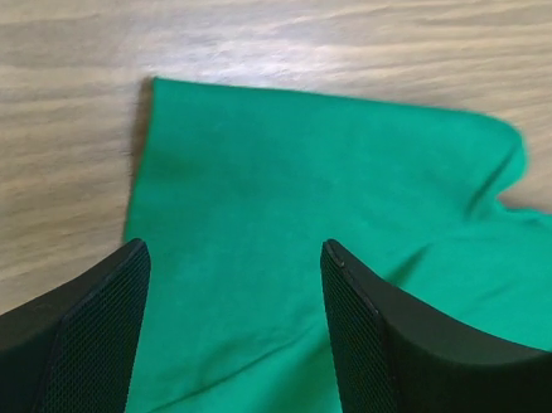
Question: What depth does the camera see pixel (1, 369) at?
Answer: 2.5 inches

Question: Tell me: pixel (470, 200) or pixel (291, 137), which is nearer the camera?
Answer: pixel (291, 137)

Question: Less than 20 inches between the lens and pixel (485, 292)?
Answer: yes

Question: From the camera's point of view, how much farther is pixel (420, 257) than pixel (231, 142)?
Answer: 2.6 inches

